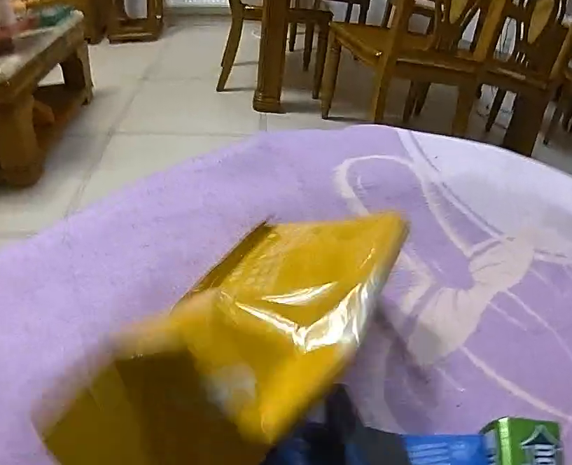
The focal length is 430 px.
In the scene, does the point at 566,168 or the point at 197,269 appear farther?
the point at 566,168

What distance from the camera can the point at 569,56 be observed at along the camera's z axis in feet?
4.496

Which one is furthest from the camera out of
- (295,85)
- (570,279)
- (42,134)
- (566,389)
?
(295,85)

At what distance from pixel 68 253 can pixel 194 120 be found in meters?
1.652

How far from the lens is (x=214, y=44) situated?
8.198 ft

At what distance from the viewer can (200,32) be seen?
2.683 metres

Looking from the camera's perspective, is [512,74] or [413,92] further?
[413,92]

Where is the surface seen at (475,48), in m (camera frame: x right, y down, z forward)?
(0.683, -0.685, 1.371)

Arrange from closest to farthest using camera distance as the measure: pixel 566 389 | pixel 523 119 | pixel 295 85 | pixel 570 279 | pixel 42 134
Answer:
pixel 566 389
pixel 570 279
pixel 42 134
pixel 523 119
pixel 295 85

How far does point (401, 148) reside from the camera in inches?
9.97

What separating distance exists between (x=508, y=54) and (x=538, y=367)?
1.738 meters

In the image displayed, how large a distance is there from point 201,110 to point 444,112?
1243mm

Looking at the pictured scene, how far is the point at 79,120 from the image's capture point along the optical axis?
167.9cm

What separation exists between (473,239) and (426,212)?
0.028m

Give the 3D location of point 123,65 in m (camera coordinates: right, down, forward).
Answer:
(-0.877, -0.959, 2.179)

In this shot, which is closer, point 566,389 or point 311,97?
point 566,389

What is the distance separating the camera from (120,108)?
176.2cm

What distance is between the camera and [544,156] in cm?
204.2

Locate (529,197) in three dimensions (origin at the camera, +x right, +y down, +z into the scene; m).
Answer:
(0.152, -0.026, 0.241)

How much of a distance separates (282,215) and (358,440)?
0.420ft

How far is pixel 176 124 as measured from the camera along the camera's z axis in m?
1.683

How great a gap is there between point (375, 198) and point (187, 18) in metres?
3.214

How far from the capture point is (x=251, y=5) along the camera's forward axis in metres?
1.714
